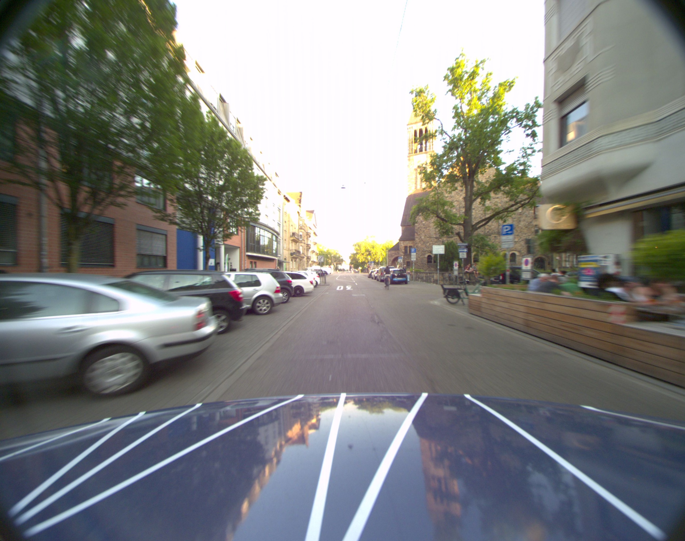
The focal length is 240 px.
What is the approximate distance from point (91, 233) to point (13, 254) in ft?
12.1

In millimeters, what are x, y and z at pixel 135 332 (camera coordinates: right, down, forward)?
(-2539, 723, 2931)

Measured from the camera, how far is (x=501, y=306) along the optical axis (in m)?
6.03

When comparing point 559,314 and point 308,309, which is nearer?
point 559,314

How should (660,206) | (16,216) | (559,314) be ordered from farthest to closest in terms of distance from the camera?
(16,216), (660,206), (559,314)

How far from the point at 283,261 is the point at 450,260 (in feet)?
89.6

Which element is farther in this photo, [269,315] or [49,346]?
[269,315]

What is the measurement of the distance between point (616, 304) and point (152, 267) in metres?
19.8

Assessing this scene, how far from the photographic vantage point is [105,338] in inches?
110

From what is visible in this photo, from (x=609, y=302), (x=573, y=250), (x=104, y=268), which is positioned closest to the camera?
(x=609, y=302)

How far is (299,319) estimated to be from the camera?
27.2 ft

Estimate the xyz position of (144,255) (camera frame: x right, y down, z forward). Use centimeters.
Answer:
(-1188, -107, 1432)

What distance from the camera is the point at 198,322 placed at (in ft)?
11.5

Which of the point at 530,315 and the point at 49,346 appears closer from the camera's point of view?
the point at 49,346

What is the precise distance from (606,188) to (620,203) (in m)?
0.60

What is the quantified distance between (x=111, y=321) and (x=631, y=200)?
450 inches

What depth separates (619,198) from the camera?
6.98m

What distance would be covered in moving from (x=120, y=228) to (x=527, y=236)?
4362cm

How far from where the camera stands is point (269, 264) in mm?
37167

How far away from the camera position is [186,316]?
343cm

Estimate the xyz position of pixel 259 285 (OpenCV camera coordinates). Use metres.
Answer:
(-2.82, 0.40, 8.04)

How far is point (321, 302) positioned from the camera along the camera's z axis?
12.2m

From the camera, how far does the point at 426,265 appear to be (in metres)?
40.1
